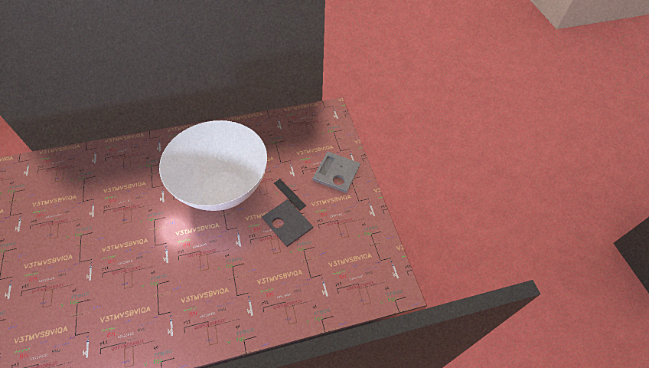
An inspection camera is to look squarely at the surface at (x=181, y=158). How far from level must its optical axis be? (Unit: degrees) Approximately 27 degrees.
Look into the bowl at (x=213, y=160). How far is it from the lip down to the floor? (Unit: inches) Approximately 4.9 in.
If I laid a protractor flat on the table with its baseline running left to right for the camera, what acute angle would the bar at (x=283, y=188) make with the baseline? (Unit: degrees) Approximately 49 degrees.
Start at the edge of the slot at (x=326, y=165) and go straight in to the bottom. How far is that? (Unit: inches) Approximately 0.4 in.
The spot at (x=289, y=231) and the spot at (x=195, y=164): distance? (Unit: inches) Approximately 11.8 in.
